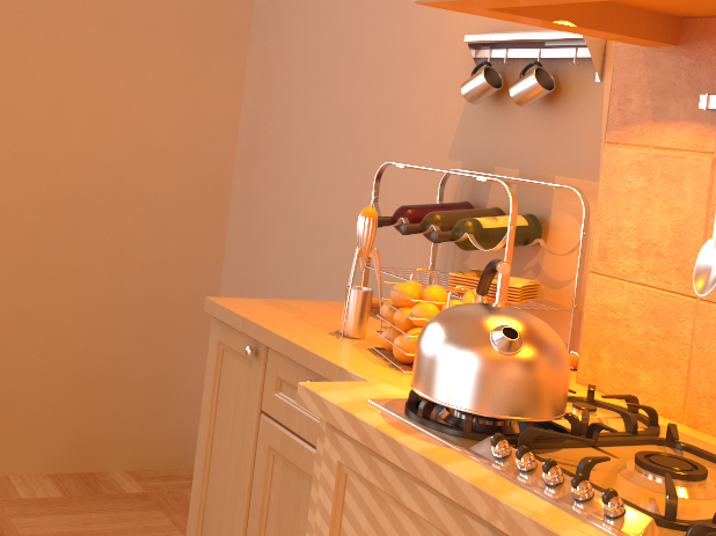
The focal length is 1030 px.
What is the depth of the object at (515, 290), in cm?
224.2
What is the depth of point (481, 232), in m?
2.257
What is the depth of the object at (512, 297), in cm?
224.2
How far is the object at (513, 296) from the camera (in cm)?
224.2
